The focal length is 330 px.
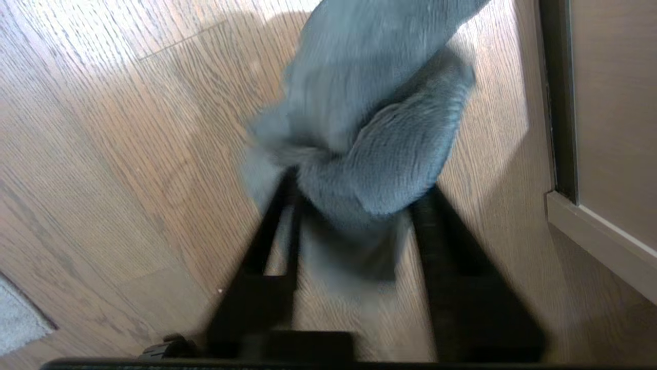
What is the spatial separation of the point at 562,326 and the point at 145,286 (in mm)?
822

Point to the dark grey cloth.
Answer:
(380, 129)

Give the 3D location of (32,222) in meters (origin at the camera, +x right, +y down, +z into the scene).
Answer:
(-0.446, 0.063, 0.495)

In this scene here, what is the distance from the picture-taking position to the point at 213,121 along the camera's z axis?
453 mm

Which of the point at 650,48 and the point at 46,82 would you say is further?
the point at 46,82

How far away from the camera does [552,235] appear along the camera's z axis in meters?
0.576

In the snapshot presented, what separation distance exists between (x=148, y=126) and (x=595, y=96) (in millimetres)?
564

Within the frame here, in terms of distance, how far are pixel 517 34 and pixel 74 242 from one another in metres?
0.717

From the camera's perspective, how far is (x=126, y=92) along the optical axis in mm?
430

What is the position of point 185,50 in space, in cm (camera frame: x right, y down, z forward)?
(-17.9, -16.5, 41.5)

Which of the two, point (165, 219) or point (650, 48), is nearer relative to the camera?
point (650, 48)

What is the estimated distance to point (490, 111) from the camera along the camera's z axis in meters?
0.469

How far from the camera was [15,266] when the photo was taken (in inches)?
20.66

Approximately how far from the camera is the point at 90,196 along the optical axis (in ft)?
1.587

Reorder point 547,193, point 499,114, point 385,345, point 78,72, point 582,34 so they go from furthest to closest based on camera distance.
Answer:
point 385,345 > point 547,193 > point 499,114 > point 78,72 > point 582,34

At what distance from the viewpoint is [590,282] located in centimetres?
63.1

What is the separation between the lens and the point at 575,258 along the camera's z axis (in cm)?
60.2

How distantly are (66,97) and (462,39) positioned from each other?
52.4 cm
